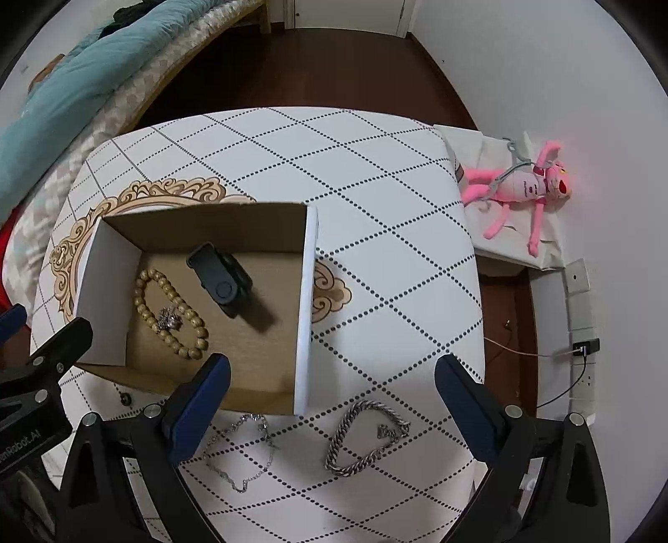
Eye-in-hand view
Which lies at a shorter distance from the camera: the small silver charm @ <169, 319> or the open cardboard box @ <307, 300>?
Comparing the small silver charm @ <169, 319> and the open cardboard box @ <307, 300>, the smaller distance from the camera belongs to the open cardboard box.
Depth comparison between the point at <211, 158> and the pink plush toy @ <522, 188>: which is farther?
Of the point at <211, 158> and the pink plush toy @ <522, 188>, the one farther from the camera is the pink plush toy @ <522, 188>.
Distance from camera to the table @ <375, 209>: does it exceed 10 centimetres? (Y/N)
Y
Can you measure the open cardboard box @ <307, 300> to the small silver charm @ <169, 319> in cm?
The small silver charm @ <169, 319> lies at a distance from the open cardboard box @ <307, 300> of about 13.4 centimetres.
How far off is the pink plush toy @ <522, 188> from the table @ <375, 209> in cm?
Between the table @ <375, 209> and the pink plush toy @ <522, 188>, the distance is 54.9 centimetres.
Work out how far the point at <170, 341> is from the point at <352, 196>. I need it in cm.
The vector from the point at <170, 341> to the point at <352, 196> has a length of 20.8 centimetres.
